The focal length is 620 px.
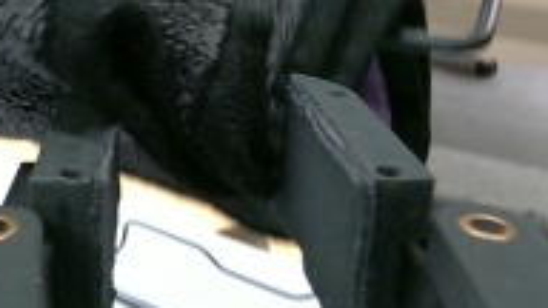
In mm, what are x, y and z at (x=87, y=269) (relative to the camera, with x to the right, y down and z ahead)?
(-22, 14, 73)

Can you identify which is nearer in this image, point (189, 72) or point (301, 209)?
point (301, 209)

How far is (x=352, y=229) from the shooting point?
82mm

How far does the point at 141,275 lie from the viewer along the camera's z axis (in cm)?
43.4

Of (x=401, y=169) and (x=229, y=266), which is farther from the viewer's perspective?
(x=229, y=266)

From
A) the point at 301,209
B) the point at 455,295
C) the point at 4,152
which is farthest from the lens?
the point at 4,152

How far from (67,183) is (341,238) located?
0.04 m

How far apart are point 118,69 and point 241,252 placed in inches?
13.85

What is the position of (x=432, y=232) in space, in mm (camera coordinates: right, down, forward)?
(18, 9, 78)

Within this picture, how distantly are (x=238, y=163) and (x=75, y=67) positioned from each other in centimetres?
3.8

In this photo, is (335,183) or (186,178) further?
(186,178)

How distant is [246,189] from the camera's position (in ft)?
0.43

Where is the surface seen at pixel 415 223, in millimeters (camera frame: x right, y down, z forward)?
(16, 8, 80)

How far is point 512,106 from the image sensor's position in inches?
74.16

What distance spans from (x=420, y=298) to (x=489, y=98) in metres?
1.94

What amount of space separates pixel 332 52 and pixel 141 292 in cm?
31.7

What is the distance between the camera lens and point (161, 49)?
0.408 feet

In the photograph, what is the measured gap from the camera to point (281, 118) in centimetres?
12.6

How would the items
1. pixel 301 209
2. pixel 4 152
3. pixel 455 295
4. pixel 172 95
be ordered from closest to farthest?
1. pixel 455 295
2. pixel 301 209
3. pixel 172 95
4. pixel 4 152

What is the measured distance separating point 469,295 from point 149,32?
0.08 metres

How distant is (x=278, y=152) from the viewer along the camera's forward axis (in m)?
0.12

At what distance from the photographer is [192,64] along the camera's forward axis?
5.11 inches

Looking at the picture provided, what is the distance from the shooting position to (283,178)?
0.361ft
